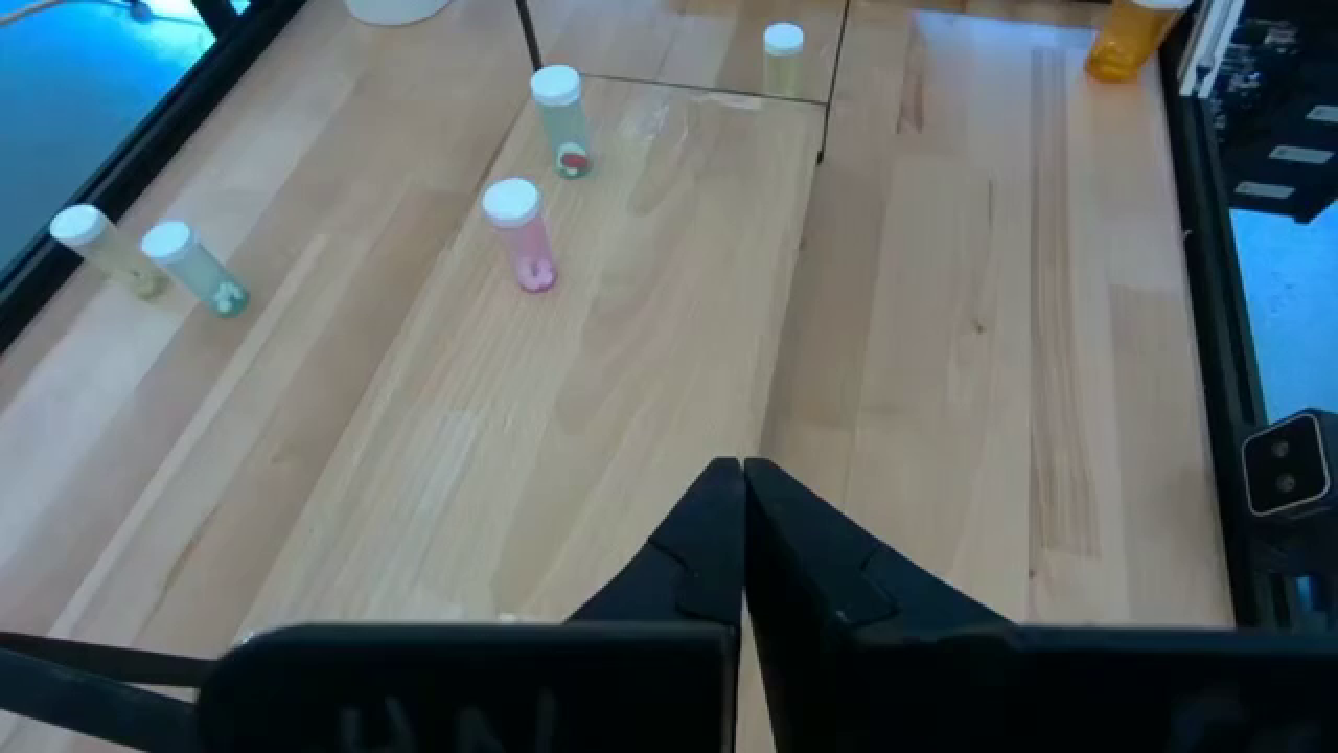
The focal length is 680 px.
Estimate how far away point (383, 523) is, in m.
0.313
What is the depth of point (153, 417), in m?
0.395
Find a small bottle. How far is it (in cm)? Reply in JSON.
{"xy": [170, 243], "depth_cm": 38.1}
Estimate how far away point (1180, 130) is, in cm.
48.3
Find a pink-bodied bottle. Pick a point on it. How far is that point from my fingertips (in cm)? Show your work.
Where the fingertips would meet: at (737, 502), depth ≈ 11.0 cm
Pink-bodied bottle: at (513, 201), depth ≈ 32.6 cm
Forward = object depth − fingertip depth = 32.6 − 11.0 = 21.6 cm
Right of the fingertips ≈ -8.8 cm
Down from the fingertips ≈ -10.7 cm
Total distance = √(forward² + right² + down²) = √(21.6² + (-8.8)² + (-10.7)²) = 25.7 cm
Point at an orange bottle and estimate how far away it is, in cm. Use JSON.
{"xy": [1117, 44], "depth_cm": 49.6}
